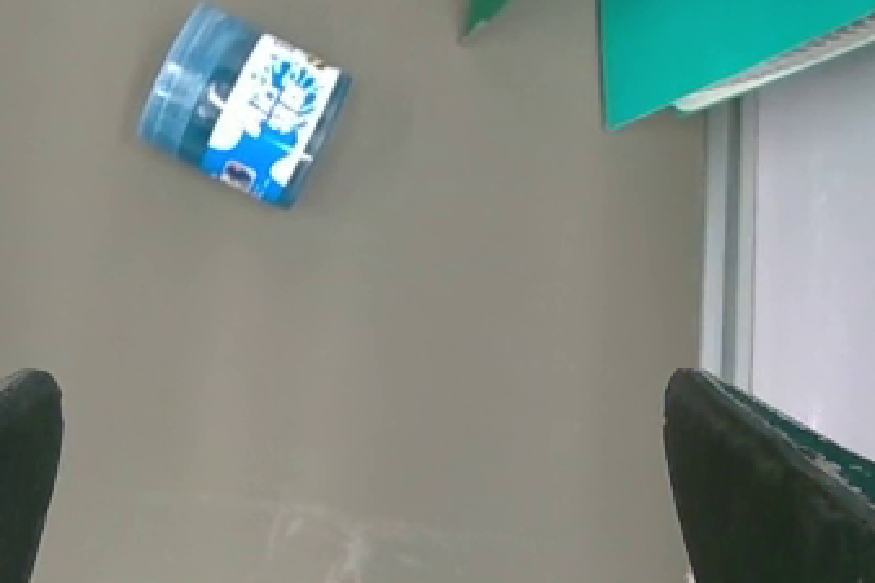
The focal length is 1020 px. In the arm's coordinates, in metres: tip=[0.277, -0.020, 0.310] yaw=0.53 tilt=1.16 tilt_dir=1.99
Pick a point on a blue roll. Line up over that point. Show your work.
Blue roll: pixel (244, 107)
Going straight down, the gripper lands at: (195, 482)
Error right in the image ≈ 0.007 m
Error up in the image ≈ 0.143 m
Image right, in the arm's axes = (cos(yaw), sin(yaw)) = (cos(0.53), sin(0.53)) = (0.863, 0.506)
Image up, in the arm's axes = (-sin(yaw), cos(yaw)) = (-0.506, 0.863)
Move = error right · image right + error up · image up = 0.007 · (0.863, 0.506) + 0.143 · (-0.506, 0.863) = (-0.066, 0.127) m
Target = tip + move = (0.277, -0.020) + (-0.066, 0.127) = (0.211, 0.107) m
Distance to move = √((-0.066)² + 0.127²) = 0.143 m
Lined up before moving (within 0.02 m)? 0.143 ≥ 0.02, so no
